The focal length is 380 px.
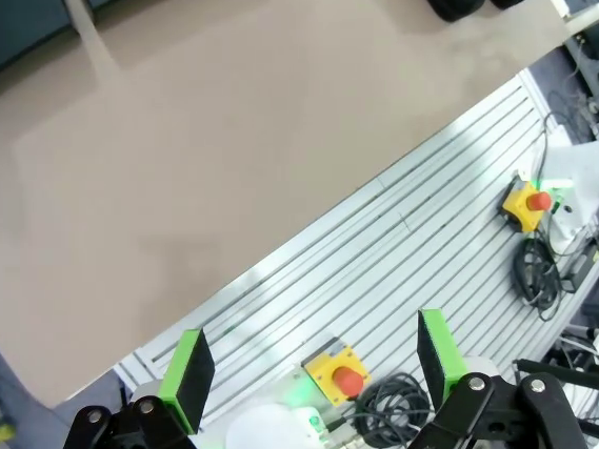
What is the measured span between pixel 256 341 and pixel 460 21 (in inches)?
24.68

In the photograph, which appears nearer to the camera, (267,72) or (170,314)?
(170,314)

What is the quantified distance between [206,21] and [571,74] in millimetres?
2495

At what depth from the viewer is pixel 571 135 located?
185.0cm

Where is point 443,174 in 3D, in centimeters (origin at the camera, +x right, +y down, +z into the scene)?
(26.9, -9.4, 67.6)

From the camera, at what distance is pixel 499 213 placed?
2.341ft

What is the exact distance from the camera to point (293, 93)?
0.458m

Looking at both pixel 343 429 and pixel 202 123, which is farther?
pixel 343 429

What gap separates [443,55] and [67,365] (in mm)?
677

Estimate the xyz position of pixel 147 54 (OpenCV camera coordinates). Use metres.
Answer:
(-0.185, -0.206, 0.408)

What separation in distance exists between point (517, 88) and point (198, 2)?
0.715m

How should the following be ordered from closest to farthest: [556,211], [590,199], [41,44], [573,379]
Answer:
[41,44]
[573,379]
[590,199]
[556,211]

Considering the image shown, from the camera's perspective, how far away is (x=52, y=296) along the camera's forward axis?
0.372 m

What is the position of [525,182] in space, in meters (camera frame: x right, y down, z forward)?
(0.455, -0.084, 0.674)

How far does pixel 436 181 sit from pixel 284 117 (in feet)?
1.150

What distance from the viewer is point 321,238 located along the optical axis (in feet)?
1.999

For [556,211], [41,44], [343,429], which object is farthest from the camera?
[556,211]

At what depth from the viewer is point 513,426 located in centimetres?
8.5

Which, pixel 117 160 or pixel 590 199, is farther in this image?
pixel 590 199

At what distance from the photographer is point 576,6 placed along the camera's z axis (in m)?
1.917

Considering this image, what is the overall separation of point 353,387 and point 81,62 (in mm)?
563

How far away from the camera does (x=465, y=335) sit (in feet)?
2.252

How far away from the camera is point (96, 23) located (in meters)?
0.385
